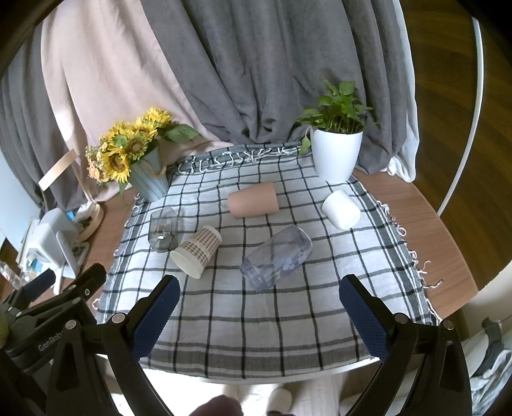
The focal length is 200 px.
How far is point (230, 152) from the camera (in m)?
0.62
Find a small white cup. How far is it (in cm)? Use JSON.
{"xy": [342, 211], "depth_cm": 36.6}
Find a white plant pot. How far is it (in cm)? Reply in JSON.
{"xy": [335, 150], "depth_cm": 42.3}
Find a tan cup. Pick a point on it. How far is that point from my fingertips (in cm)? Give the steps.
Where the fingertips would meet: at (260, 274), depth ~ 12.9 cm
Tan cup: at (256, 200), depth ~ 41.7 cm
Forward = object depth - fingertip depth = 41.7 - 12.9 = 28.8 cm
Right of the fingertips ~ -0.6 cm
Down from the fingertips ~ -7.9 cm
Distance = sqrt(forward**2 + right**2 + down**2) = sqrt(28.8**2 + (-0.6)**2 + (-7.9)**2) = 29.9 cm
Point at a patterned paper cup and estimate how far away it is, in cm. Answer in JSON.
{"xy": [194, 253], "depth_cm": 33.5}
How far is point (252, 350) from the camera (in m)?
0.26
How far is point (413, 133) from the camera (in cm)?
38.9
